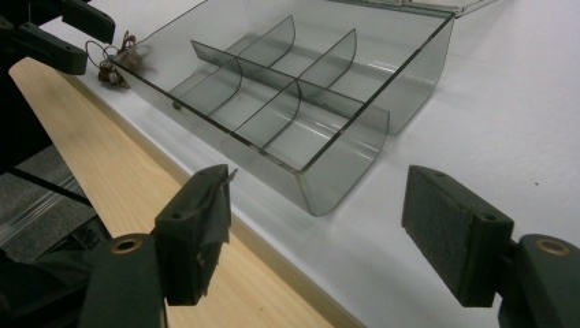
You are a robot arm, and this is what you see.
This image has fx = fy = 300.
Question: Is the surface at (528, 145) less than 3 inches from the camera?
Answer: No

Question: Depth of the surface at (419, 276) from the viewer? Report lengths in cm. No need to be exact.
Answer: 12

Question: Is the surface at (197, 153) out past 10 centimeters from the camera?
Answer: Yes

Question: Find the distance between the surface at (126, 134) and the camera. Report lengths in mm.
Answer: 255

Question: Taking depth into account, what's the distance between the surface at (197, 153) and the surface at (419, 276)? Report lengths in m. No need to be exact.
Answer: 0.14

